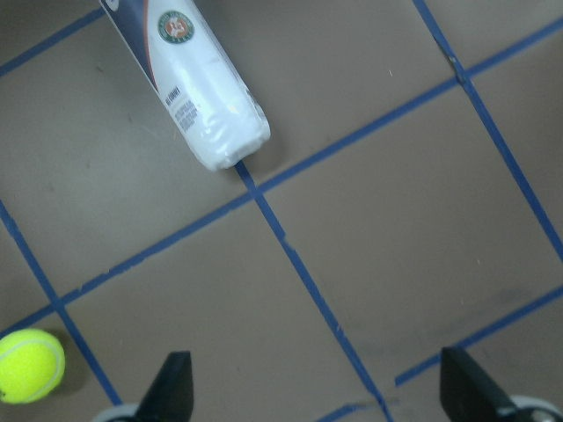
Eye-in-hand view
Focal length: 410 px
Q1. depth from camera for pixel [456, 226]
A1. The depth is 41.4 cm.

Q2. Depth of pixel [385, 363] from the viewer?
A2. Maybe 42.1 cm.

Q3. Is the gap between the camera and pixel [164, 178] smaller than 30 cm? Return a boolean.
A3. false

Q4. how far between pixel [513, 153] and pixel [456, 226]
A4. Around 9.2 cm.

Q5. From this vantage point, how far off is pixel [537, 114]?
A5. I'd estimate 40.9 cm.

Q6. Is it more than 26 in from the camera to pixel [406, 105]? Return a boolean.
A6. false

